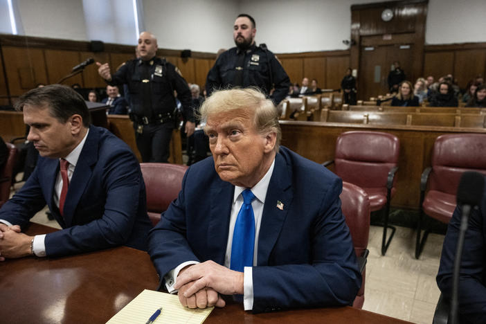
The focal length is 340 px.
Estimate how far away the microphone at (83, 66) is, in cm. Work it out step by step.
Opposite edges: (71, 72), (94, 59)
Physical size across the view: about 21.0 cm
Apparent size = sqrt((94 - 71)^2 + (72 - 59)^2) = 26 px
Distance = focal length * physical size / apparent size = 340 * 21.0 / 26 = 274.6 cm
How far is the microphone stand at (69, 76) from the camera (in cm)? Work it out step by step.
Opposite edges: (57, 83), (82, 69)
Physical size across the view: about 25.1 cm
Apparent size = sqrt((82 - 57)^2 + (83 - 69)^2) = 29 px
Distance = focal length * physical size / apparent size = 340 * 25.1 / 29 = 294.3 cm
